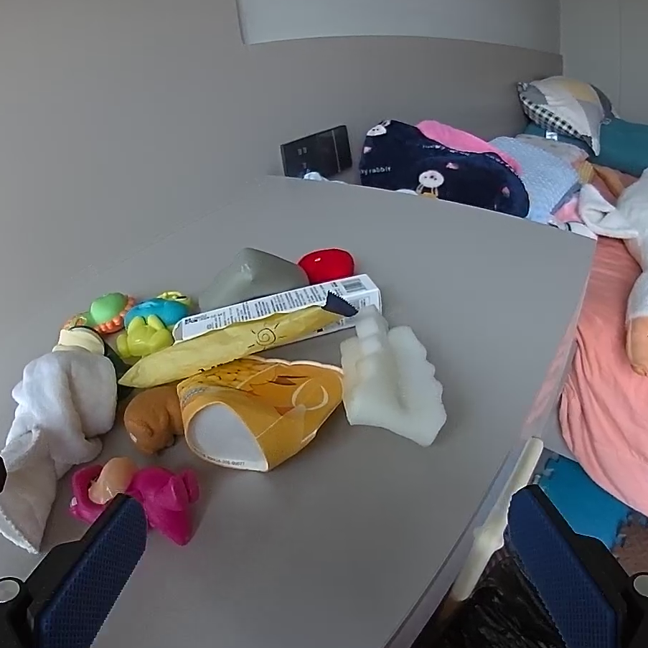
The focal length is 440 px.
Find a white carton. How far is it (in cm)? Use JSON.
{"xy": [360, 290], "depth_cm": 30.5}
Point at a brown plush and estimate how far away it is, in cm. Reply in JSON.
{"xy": [153, 420], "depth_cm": 23.1}
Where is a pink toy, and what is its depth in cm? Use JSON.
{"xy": [165, 491], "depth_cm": 18.7}
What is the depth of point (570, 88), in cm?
141.8
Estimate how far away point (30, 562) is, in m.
0.19
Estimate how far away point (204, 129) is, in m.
0.53
